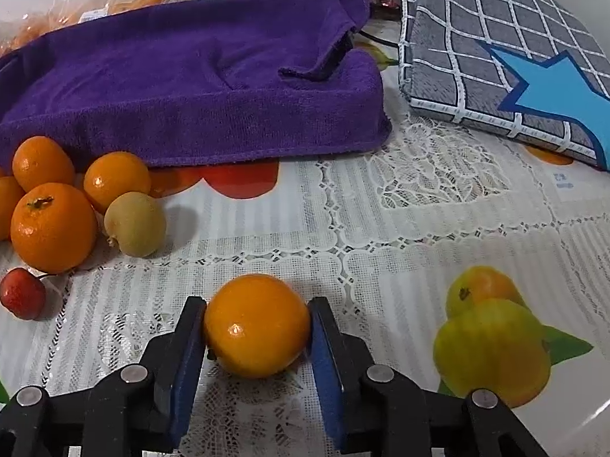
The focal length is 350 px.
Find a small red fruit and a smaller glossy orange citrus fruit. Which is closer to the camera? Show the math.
Small red fruit: pixel (22, 294), depth ≈ 12.5 cm
Smaller glossy orange citrus fruit: pixel (257, 322), depth ≈ 9.8 cm
Depths: 9.8 < 12.5
Answer: smaller glossy orange citrus fruit
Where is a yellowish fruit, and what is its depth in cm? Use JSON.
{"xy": [493, 348], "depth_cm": 10.5}
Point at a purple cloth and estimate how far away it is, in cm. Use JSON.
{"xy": [229, 79], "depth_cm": 23.8}
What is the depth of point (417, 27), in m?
0.233
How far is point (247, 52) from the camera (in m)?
0.266
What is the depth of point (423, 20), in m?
0.233
